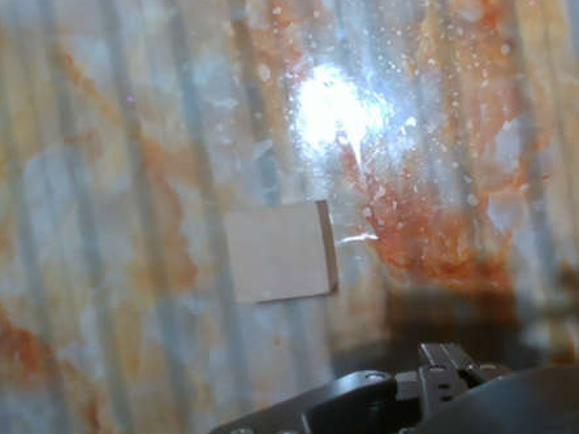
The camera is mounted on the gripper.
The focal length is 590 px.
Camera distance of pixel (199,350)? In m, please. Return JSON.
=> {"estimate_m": 0.431}
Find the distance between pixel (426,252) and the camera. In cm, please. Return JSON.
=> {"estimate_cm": 40.6}
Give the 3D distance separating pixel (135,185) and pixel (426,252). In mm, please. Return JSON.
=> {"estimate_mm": 212}
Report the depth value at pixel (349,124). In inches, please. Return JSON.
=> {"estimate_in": 16.2}
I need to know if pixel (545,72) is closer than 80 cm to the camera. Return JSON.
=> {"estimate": true}
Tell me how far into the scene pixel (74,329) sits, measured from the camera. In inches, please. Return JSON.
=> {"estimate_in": 17.4}
